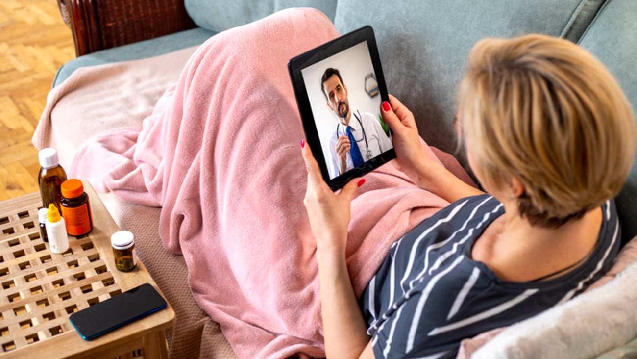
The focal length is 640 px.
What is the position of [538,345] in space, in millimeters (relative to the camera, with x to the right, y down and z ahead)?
(260, 196, 756)

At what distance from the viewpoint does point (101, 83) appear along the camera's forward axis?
196 centimetres

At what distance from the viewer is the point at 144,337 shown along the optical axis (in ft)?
3.52

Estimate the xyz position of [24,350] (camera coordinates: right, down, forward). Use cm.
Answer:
(-46, 27, 101)

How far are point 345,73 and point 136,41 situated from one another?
1.34m

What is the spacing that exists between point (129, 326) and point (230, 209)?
0.30 meters

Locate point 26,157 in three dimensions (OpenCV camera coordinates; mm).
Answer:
(-1091, -83, 2395)

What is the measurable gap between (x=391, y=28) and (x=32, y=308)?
0.95 m

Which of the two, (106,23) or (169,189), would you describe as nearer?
(169,189)

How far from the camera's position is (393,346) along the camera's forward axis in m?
0.89

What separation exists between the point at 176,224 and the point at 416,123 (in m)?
0.59

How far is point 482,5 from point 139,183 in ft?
2.81

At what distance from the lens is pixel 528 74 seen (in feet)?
2.39

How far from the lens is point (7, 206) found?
1.34 meters

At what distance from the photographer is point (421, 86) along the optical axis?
1434 millimetres

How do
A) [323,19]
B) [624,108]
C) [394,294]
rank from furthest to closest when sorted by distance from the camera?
[323,19] > [394,294] > [624,108]

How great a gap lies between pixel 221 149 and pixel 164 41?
43.1 inches

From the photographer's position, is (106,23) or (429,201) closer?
(429,201)

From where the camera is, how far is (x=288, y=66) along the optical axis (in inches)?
40.6

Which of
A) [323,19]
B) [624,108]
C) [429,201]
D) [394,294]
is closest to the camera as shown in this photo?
[624,108]

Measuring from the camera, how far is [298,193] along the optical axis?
48.9 inches

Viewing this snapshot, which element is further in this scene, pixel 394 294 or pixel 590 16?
pixel 590 16

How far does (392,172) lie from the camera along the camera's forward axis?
4.41 ft
